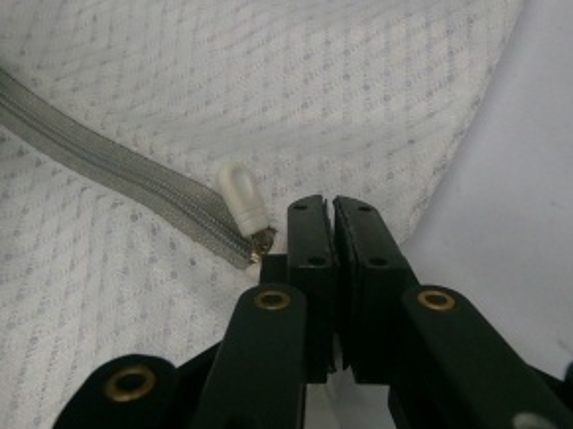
- Judging from the image, how far is the spot at (34, 207) from the spot at (381, 136) in centimetres? Tell me briefly.
- Around 9.8cm.
- Compare the depth of the spot at (22, 307) and the spot at (260, 349). Which is farther? Tell me briefly.
- The more distant is the spot at (22, 307).
- Could you figure out which of the spot at (125, 282) and the spot at (111, 58) is farther away? Tell me briefly.
- Looks like the spot at (111, 58).
- I'd like the distance from the camera to the spot at (34, 207). Measure in centimetres. Tell me briefly.
- It's roughly 11.2cm from the lens.
- Tell me how far into the scene the spot at (32, 343) sits, measured from the camera. Measure in centimetres. Tell me briefly.
- Close to 9.6cm.
- what is distance of the spot at (381, 136) to the camera
Measure in centimetres. Tell me briefly.
- Looks like 12.9cm.
